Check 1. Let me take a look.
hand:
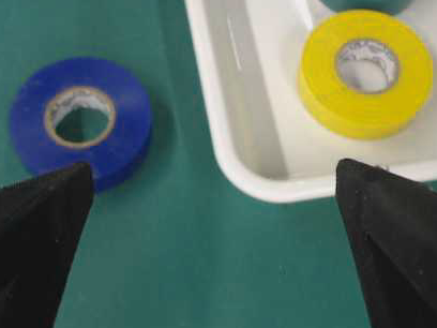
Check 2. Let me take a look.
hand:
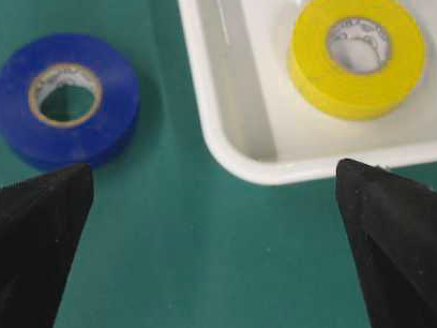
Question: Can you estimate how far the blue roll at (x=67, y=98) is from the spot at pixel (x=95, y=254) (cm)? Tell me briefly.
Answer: Best guess: 9 cm.

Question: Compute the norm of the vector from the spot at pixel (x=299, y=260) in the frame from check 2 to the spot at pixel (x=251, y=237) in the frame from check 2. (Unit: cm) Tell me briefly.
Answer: Around 3 cm, point to point.

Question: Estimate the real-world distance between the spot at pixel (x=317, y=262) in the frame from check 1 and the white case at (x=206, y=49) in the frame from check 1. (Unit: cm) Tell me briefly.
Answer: About 12 cm.

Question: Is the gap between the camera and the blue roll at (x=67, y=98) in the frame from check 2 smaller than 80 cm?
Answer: yes

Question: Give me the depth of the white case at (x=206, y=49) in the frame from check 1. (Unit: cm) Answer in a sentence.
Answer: I'd estimate 36 cm.

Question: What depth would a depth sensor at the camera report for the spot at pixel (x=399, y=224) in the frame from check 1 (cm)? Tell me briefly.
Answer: 11 cm or so.

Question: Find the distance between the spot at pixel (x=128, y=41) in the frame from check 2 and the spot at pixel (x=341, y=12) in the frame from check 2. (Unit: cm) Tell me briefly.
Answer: About 12 cm.

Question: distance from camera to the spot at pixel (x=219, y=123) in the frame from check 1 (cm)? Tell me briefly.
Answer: Roughly 34 cm from the viewpoint.

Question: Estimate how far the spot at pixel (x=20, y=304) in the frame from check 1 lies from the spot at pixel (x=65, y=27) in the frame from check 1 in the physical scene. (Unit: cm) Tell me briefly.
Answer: Approximately 31 cm.

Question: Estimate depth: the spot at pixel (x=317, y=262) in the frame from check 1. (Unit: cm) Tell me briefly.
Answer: Depth: 36 cm.

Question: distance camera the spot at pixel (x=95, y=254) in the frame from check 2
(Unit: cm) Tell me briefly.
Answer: 34 cm.

